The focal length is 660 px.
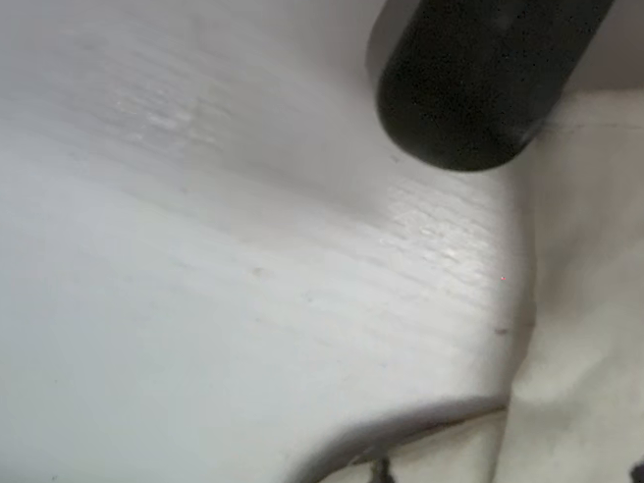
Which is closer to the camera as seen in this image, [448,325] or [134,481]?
[448,325]

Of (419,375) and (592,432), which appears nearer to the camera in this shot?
(592,432)

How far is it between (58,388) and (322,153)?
0.229 feet

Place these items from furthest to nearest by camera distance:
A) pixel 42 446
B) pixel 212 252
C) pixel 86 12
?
pixel 42 446 > pixel 212 252 > pixel 86 12

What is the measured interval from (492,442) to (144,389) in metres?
0.073

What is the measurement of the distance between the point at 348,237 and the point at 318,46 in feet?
0.121

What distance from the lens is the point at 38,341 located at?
152 mm

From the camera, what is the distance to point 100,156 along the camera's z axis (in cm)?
13.3

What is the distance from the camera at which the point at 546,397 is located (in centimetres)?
12.8

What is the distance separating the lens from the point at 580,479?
0.457 ft

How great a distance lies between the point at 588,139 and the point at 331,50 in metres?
0.049

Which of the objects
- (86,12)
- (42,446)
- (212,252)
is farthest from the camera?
(42,446)

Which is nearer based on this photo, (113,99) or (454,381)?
(113,99)

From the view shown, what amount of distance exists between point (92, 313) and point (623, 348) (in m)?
0.102

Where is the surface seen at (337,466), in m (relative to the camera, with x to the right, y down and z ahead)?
(0.006, 0.047, 0.165)

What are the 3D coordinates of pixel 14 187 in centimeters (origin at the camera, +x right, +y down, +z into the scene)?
(-5.2, -1.0, 13.7)

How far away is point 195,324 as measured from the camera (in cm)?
14.9

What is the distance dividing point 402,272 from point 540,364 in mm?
34

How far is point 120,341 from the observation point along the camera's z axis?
0.496ft

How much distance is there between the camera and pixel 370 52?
0.118 meters

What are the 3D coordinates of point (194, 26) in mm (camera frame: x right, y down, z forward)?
(-21, -35, 121)

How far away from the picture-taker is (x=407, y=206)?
13.4 cm

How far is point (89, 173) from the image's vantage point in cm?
13.5
